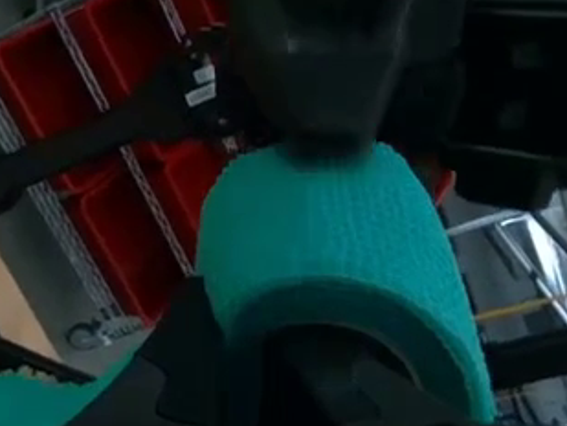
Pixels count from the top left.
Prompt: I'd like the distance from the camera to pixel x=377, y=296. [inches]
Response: 3.4 in.

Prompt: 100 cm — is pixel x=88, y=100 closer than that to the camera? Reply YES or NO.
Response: NO.

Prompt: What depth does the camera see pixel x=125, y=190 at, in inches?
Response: Looks like 85.1 in.

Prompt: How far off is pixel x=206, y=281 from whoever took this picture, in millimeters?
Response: About 96 mm.

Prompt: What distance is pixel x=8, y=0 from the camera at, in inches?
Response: Depth: 103.8 in.

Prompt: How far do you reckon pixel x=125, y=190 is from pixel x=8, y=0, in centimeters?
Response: That's roughly 127.1 cm.

